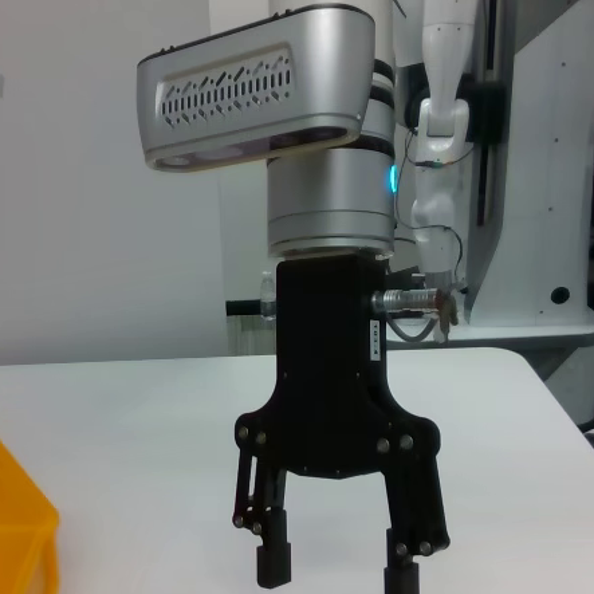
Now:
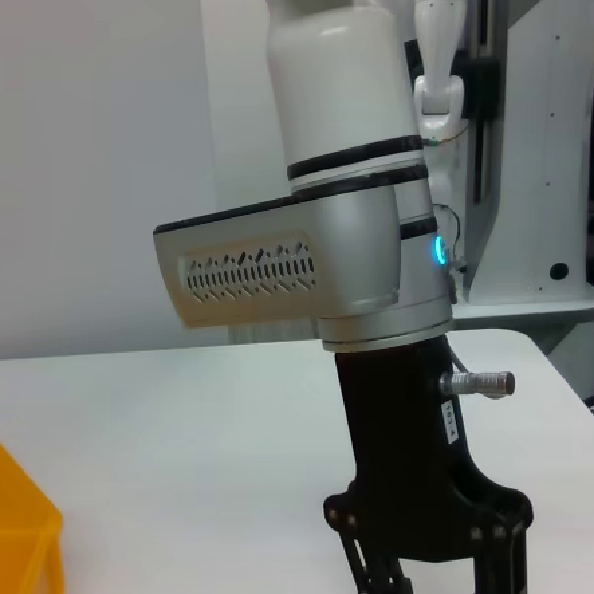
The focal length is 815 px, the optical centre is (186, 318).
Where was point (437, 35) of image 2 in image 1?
[444, 58]
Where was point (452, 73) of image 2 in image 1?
[458, 96]
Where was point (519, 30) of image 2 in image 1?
[525, 55]
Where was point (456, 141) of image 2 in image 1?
[460, 164]
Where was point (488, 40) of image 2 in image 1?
[495, 65]
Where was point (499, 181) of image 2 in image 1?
[502, 204]
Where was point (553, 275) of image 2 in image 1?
[554, 299]
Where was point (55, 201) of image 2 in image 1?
[62, 211]
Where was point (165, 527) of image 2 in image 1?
[159, 530]
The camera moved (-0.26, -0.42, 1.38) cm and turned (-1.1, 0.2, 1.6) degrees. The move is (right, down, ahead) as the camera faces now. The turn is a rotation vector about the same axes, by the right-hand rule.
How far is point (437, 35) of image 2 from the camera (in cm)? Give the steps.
Match in image 1: (444, 58)
Lens distortion: small
Without the rotation = (444, 58) rotated by (1.1, -0.2, -1.6) degrees = (435, 34)
Shift in x = 435 − 437 = -2 px, too small to triangulate
Estimated depth ≈ 162.6 cm
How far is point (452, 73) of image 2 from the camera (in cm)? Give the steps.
Match in image 1: (458, 96)
Lens distortion: small
Without the rotation = (458, 96) rotated by (1.1, -0.2, -1.6) degrees = (450, 72)
Shift in x = 450 − 452 = -2 px, too small to triangulate
Estimated depth ≈ 173.4 cm
